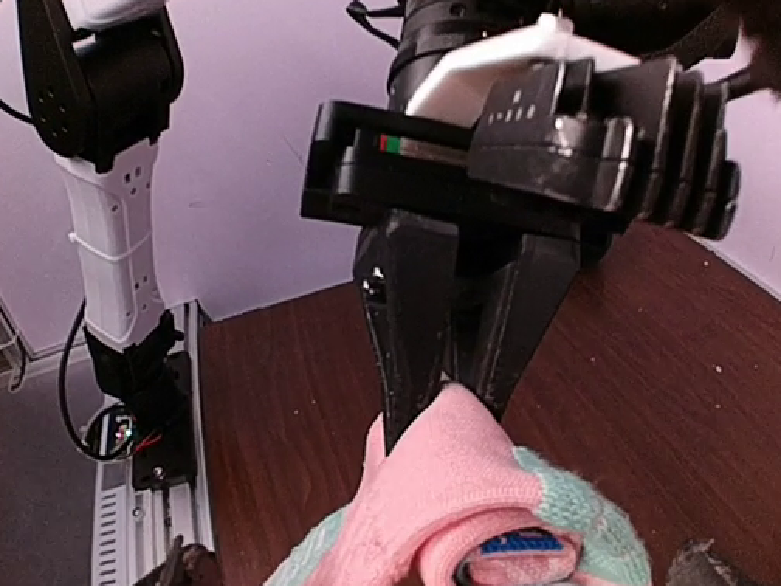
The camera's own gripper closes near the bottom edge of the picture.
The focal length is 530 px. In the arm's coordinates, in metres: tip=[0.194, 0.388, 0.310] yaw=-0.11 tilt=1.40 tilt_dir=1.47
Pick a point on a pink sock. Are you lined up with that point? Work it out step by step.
Pink sock: at (464, 504)
Going straight down, the gripper lands at: (444, 580)
Offset right in the picture ≈ 0.005 m
Offset up in the picture ≈ 0.011 m
Picture right, in the arm's axes = (cos(yaw), sin(yaw)) = (cos(-0.11), sin(-0.11)) = (0.994, -0.110)
Picture up, in the arm's axes = (-sin(yaw), cos(yaw)) = (0.110, 0.994)
Move = offset right × picture right + offset up × picture up = 0.005 × (0.994, -0.110) + 0.011 × (0.110, 0.994) = (0.006, 0.010) m
New position = tip + move = (0.194, 0.388) + (0.006, 0.010) = (0.200, 0.398) m
Length of the move = √(0.006² + 0.010²) = 0.012 m
Lined up (within 0.02 m)? 0.012 < 0.02, so yes
